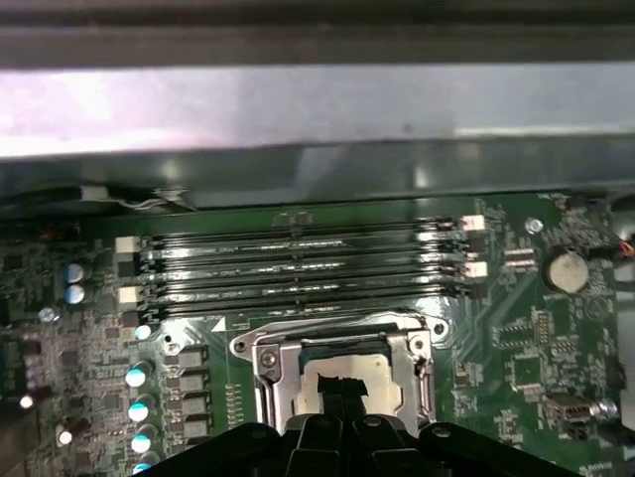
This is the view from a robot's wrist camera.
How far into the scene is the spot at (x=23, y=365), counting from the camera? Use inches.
6.8 in
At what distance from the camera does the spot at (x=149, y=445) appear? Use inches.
6.7 in
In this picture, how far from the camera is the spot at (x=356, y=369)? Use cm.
17.9 cm
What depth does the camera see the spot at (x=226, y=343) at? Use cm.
18.1 cm
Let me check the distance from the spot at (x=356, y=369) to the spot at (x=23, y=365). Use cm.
14.9 cm
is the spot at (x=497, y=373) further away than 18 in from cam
no
